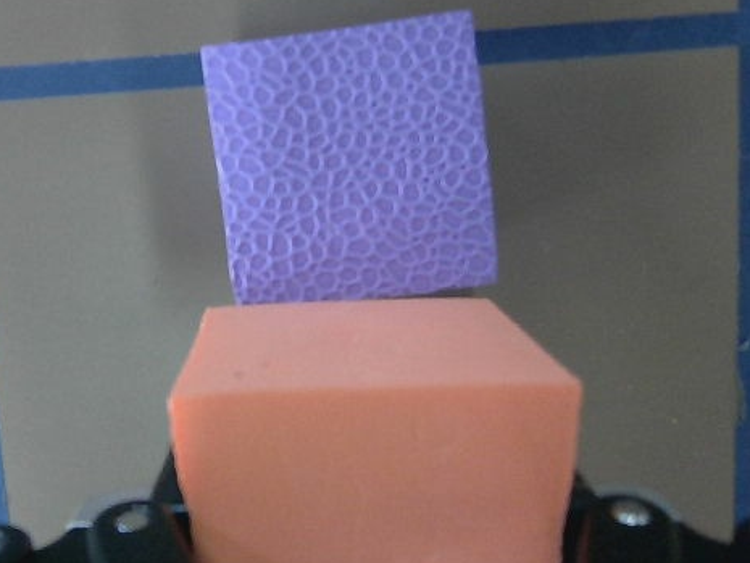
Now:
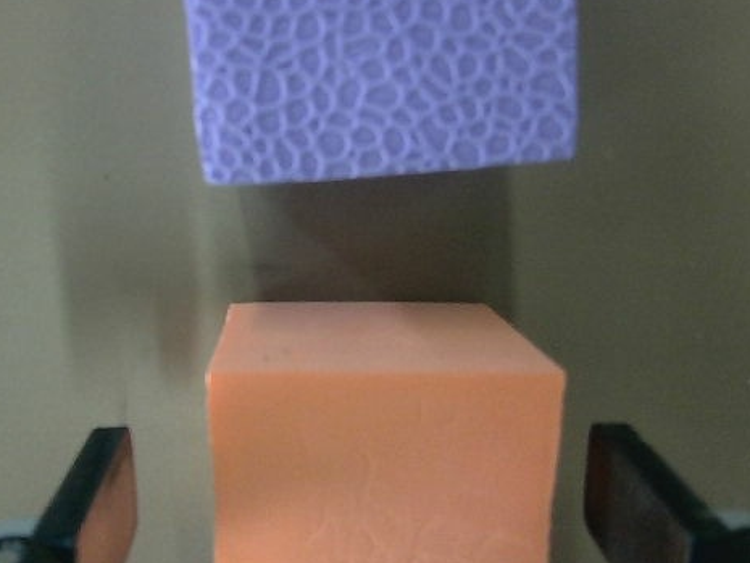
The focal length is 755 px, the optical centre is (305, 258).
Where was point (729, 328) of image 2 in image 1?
[654, 380]
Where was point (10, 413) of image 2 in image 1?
[85, 470]
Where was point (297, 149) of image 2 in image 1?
[302, 284]
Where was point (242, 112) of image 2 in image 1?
[262, 261]
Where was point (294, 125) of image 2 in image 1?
[298, 268]
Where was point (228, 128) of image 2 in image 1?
[252, 273]
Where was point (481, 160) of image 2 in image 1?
[431, 287]
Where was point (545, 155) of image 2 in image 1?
[477, 282]
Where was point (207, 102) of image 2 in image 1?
[237, 256]
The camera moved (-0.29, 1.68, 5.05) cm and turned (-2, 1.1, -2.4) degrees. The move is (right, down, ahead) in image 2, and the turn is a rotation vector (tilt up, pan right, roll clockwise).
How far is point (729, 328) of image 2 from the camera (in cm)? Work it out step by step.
Match in image 1: (654, 380)
Lens distortion: small
Without the rotation = (654, 380) rotated by (2, -1.1, 2.4) degrees = (630, 366)
Disparity in x = 630 - 729 = -99 px
Pixels from centre = 630 - 305 = 325 px
Depth = (focal length * move right - pixels from centre * move ahead) / disparity = (755 * (-0.29) - 325 * 5.05) / (-99) = (-218.95 - 1641.25) / (-99) = -1860.2 / (-99) = 18.8 cm
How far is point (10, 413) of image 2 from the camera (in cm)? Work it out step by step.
Match in image 1: (85, 470)
Lens distortion: small
Without the rotation = (85, 470) rotated by (2, -1.1, 2.4) degrees = (63, 433)
Disparity in x = 63 - 10 = 53 px
Pixels from centre = 63 - 305 = -242 px
Depth = (focal length * move right - pixels from centre * move ahead) / disparity = (755 * (-0.29) - (-242) * 5.05) / 53 = (-218.95 - (-1222.1)) / 53 = 1003.15 / 53 = 18.9 cm
